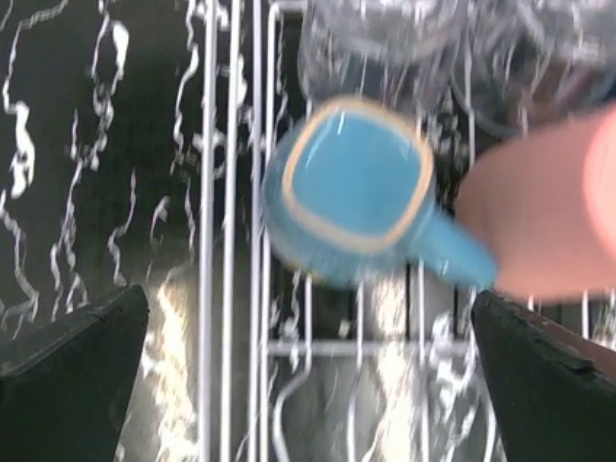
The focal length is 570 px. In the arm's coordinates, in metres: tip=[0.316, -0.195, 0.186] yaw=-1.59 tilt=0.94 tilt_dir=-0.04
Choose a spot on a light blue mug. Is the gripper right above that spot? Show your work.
Light blue mug: pixel (354, 187)
Where the gripper would land: (306, 285)
Gap right in the image ~ 0.016 m
Gap up in the image ~ 0.038 m
Image right, in the arm's axes = (cos(yaw), sin(yaw)) = (cos(-1.59), sin(-1.59)) = (-0.019, -1.000)
Image up, in the arm's axes = (-sin(yaw), cos(yaw)) = (1.000, -0.019)
Move = gap right * image right + gap up * image up = 0.016 * (-0.019, -1.000) + 0.038 * (1.000, -0.019) = (0.038, -0.017) m
Target = tip + move = (0.316, -0.195) + (0.038, -0.017) = (0.354, -0.212) m
Length of the move = sqrt(0.038**2 + (-0.017)**2) = 0.042 m
Lined up (within 0.02 m)? 0.042 >= 0.02, so no
